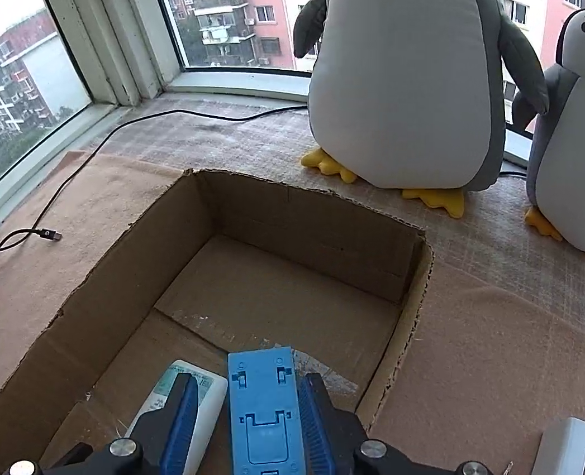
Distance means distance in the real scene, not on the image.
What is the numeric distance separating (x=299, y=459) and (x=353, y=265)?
0.12 metres

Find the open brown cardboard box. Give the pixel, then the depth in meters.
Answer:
(408, 331), 0.143 meters

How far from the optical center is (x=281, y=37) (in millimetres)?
400

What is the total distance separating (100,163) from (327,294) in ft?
1.10

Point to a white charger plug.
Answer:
(560, 459)

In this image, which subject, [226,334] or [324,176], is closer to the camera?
[226,334]

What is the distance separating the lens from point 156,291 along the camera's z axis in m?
0.23

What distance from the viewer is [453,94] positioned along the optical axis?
8.43 inches

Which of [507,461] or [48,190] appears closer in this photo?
[507,461]

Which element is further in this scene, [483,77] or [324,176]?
[324,176]

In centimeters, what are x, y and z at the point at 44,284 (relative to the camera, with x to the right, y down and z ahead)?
(-23.0, 3.6, 26.0)

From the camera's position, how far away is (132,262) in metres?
0.20

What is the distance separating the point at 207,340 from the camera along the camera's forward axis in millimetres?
205

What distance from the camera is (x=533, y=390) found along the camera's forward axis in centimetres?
16.6

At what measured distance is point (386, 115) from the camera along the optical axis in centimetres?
24.2

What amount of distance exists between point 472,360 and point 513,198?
0.18 meters

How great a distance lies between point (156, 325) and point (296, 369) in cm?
10.2

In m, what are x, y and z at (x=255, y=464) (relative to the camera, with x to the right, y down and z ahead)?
(-0.017, 0.115, 0.149)

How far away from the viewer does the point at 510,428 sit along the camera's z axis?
0.15 metres

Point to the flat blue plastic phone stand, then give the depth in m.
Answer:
(267, 416), 0.164 m
